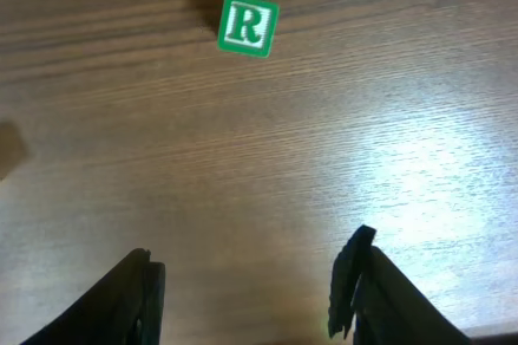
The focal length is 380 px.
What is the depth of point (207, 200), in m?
0.295
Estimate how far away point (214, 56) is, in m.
0.252
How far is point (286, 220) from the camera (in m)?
0.303
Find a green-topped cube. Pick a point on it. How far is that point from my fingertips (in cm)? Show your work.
Where the fingertips would meet: pixel (229, 271), depth: about 9.5 cm
Green-topped cube: pixel (250, 13), depth: about 21.3 cm
Ahead = object depth - fingertip depth = 21.3 - 9.5 = 11.8 cm
Right of the fingertips: about 1.2 cm
Down from the fingertips: about -10.0 cm
Straight-line distance = sqrt(ahead^2 + right^2 + down^2) = sqrt(11.8^2 + 1.2^2 + (-10.0)^2) = 15.5 cm
